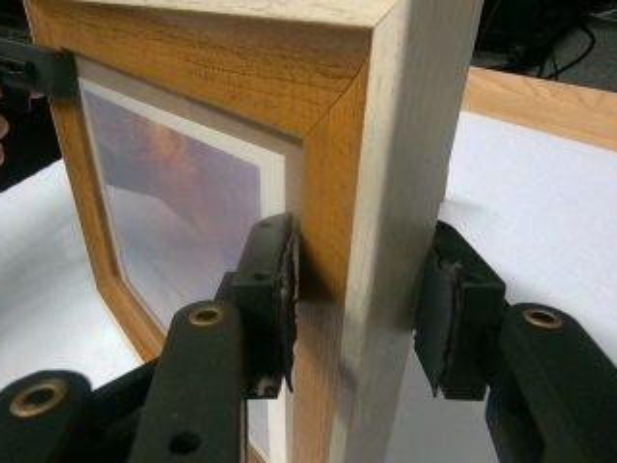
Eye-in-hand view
- Estimate the camera's range to pixel (274,332). (in metres)
- From the lens, pixel (274,332) is about 0.073 meters away.
- Depth estimate for pixel (425,182), please. (in metres)
- From the viewpoint of this photo, pixel (425,182) is 0.076 meters away.
- Distance, pixel (313,400) to pixel (417,402), in metres?
- Pixel (313,400) and pixel (417,402) are 0.124 meters apart.
- Do you think pixel (313,400) or pixel (529,147) is closer to the camera?
- From the camera's viewpoint, the closer of pixel (313,400) and pixel (529,147) is pixel (313,400).
- Can you tell how far pixel (417,402) is from the camera, in metres?
- The estimated depth of pixel (417,402) from the camera is 0.202 meters.
